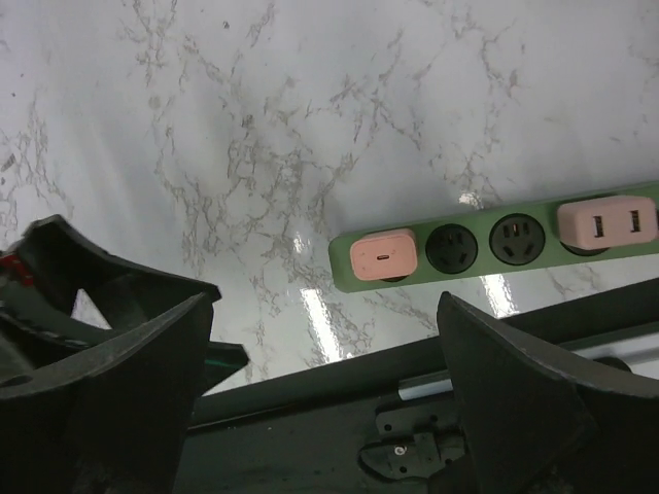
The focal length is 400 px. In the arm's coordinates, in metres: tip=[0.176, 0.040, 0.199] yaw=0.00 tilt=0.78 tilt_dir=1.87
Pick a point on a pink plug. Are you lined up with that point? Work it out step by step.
Pink plug: pixel (383, 256)
Spot straight below the gripper: (374, 256)
Error right in the picture ≈ 0.006 m
Error up in the picture ≈ 0.000 m
Picture right, in the arm's axes = (cos(yaw), sin(yaw)) = (cos(0.00), sin(0.00)) = (1.000, 0.000)
Picture up, in the arm's axes = (-sin(yaw), cos(yaw)) = (0.000, 1.000)
Move = error right * picture right + error up * picture up = 0.006 * (1.000, 0.000) + 0.000 * (0.000, 1.000) = (0.006, 0.000) m
Target = tip + move = (0.176, 0.040) + (0.006, 0.000) = (0.182, 0.040) m
Distance to move = sqrt(0.006^2 + 0.000^2) = 0.006 m
Lined up (within 0.02 m)? 0.006 < 0.02, so yes
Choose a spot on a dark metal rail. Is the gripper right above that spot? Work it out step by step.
Dark metal rail: pixel (309, 396)
Spot straight below the gripper: (374, 256)
Error right in the picture ≈ -0.072 m
Error up in the picture ≈ -0.147 m
Picture right, in the arm's axes = (cos(yaw), sin(yaw)) = (cos(0.00), sin(0.00)) = (1.000, 0.000)
Picture up, in the arm's axes = (-sin(yaw), cos(yaw)) = (0.000, 1.000)
Move = error right * picture right + error up * picture up = -0.072 * (1.000, 0.000) + (-0.147) * (0.000, 1.000) = (-0.072, -0.147) m
Target = tip + move = (0.176, 0.040) + (-0.072, -0.147) = (0.104, -0.107) m
Distance to move = sqrt((-0.072)^2 + (-0.147)^2) = 0.164 m
Lined up (within 0.02 m)? 0.164 >= 0.02, so no
